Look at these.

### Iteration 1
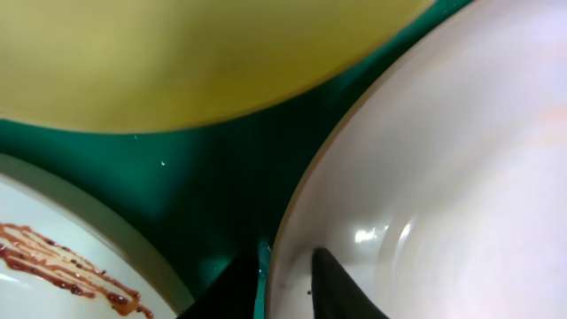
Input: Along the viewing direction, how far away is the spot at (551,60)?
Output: 7.5 cm

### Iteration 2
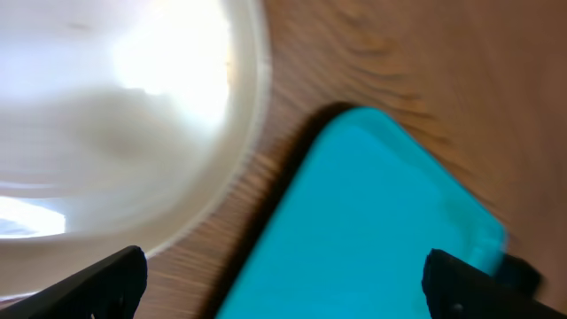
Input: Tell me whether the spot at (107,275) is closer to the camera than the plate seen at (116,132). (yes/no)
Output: Yes

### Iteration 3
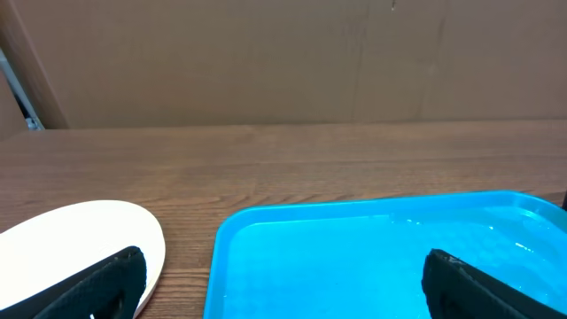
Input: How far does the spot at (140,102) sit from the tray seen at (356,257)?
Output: 52.6 cm
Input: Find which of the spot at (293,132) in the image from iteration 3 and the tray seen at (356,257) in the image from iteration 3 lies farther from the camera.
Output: The spot at (293,132) in the image from iteration 3
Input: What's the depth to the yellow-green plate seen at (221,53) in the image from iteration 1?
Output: 7.6 cm
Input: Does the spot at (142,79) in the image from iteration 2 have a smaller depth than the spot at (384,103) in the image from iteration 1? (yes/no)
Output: No
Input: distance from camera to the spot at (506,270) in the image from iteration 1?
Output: 9.9 cm
